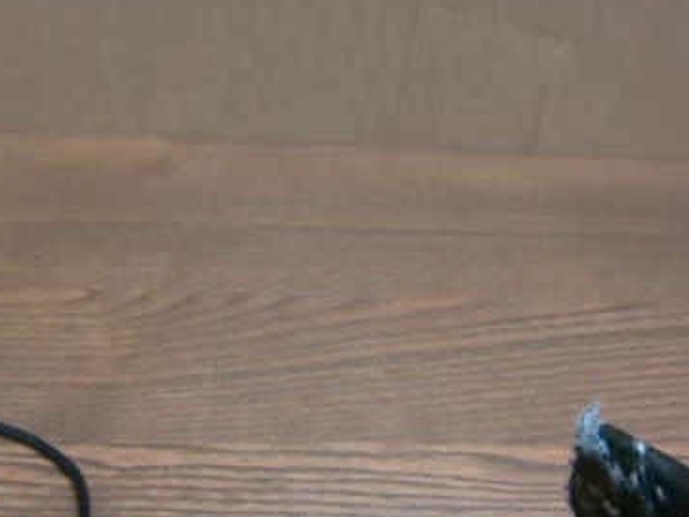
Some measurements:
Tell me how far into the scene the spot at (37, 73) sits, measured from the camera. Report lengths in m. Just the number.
0.547
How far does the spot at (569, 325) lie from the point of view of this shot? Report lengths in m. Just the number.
0.416
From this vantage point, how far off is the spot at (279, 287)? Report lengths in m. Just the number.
0.412
